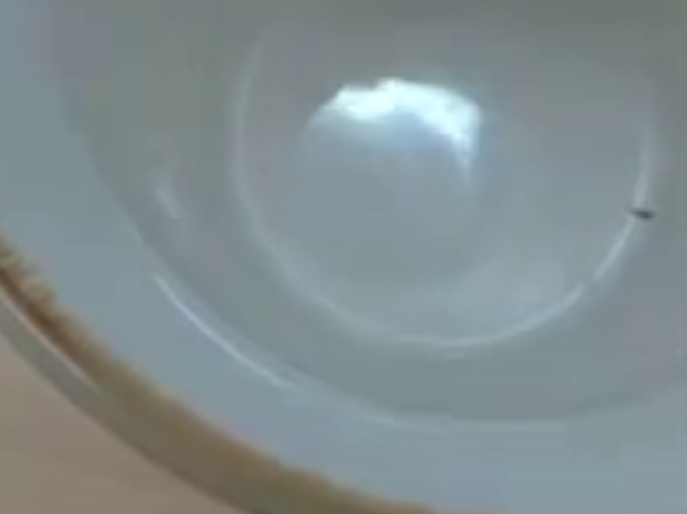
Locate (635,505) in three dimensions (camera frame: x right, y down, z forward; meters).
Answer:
(0.019, 0.016, 0.074)

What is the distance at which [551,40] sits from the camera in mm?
112

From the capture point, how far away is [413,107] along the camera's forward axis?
0.11m

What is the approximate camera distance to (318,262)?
11.2 centimetres

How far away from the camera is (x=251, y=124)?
0.366 ft

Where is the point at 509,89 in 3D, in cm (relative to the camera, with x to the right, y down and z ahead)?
(1.6, -1.6, 11.3)

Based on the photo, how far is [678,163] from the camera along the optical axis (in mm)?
111

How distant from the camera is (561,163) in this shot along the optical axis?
0.11 metres

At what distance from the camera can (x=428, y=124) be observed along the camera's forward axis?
113mm

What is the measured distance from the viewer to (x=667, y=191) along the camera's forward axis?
0.364 feet

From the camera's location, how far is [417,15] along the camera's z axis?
0.11m
